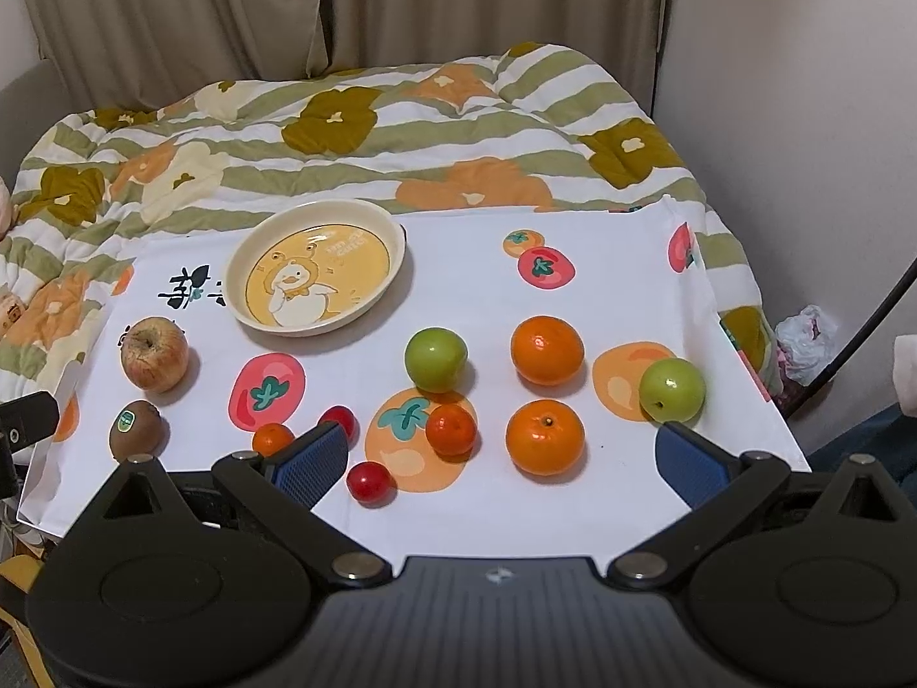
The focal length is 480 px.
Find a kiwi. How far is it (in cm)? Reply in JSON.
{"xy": [139, 428], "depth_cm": 32.7}
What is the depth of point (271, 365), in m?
0.414
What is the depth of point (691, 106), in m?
1.205
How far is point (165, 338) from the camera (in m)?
0.365
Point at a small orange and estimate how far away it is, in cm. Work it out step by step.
Position in the image: (545, 343)
Edge pixels: (511, 351), (584, 351)
Span in pixels = 584 − 511 = 73 px
Physical span ≈ 5.9 cm
Depth = focal length × physical span / span in pixels = 480 × 5.9 / 73 = 38.8 cm
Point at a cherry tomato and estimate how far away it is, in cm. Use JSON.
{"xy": [368, 480], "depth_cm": 32.3}
